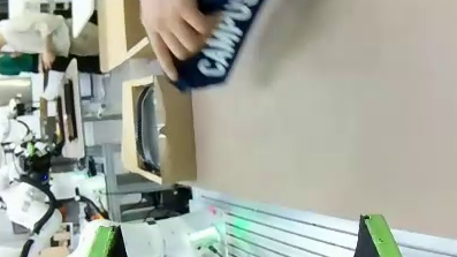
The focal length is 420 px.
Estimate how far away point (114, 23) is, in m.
1.13
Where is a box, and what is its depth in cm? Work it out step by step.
Location: (173, 104)
Opposite edges: (154, 76), (159, 182)
Apparent size = √((159 - 154)² + (182 - 76)²) = 106 px
Physical size ≈ 24.3 cm
Distance = focal length × physical size / apparent size = 420 × 24.3 / 106 = 96.3 cm
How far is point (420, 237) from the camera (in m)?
0.58
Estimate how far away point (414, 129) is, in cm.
42.1
